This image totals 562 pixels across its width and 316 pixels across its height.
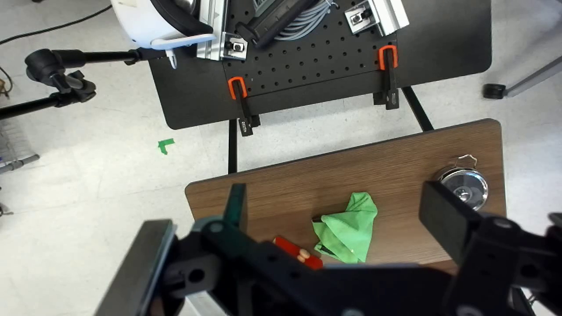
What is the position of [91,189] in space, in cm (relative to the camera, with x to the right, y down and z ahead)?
(-91.3, 14.6, 154.4)

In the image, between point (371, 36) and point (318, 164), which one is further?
point (318, 164)

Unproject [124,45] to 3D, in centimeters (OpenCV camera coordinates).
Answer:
(-64.7, -46.7, 132.3)

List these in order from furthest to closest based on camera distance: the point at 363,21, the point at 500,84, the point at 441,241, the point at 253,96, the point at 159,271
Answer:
the point at 500,84 → the point at 253,96 → the point at 363,21 → the point at 441,241 → the point at 159,271

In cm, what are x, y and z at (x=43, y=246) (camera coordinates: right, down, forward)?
(-122.3, 44.7, 165.4)

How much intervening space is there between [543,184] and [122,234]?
199.1 centimetres

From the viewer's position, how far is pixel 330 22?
576 millimetres

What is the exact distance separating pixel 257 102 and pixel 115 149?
1098mm

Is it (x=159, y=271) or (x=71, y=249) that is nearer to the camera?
(x=159, y=271)

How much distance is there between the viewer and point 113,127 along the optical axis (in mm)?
1432

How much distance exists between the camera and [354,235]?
640mm

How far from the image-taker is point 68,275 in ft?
5.596

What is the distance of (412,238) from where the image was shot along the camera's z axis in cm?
69.1

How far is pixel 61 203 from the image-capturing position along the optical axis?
61.77 inches

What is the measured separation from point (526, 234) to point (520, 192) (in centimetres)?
165.1

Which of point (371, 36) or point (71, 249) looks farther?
point (71, 249)

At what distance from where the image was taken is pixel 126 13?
509mm

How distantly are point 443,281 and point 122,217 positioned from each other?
1743 millimetres

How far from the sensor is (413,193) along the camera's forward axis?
662mm

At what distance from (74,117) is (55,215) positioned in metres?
0.533

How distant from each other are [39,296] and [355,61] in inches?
81.39

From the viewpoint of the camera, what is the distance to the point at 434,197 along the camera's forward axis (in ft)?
0.484

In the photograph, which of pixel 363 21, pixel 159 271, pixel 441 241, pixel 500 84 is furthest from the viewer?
pixel 500 84
